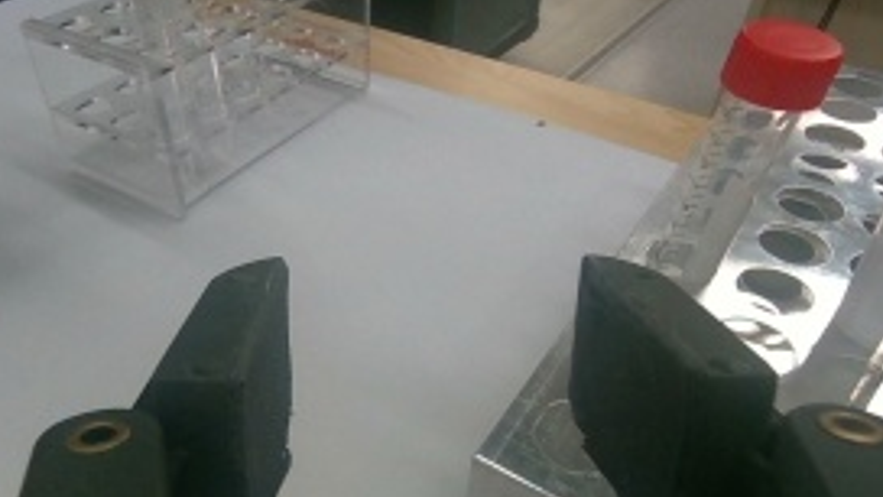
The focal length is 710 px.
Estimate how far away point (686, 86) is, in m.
1.96
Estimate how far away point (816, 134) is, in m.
0.24
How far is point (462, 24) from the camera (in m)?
1.62
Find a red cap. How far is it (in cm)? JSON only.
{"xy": [780, 66], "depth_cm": 14.0}
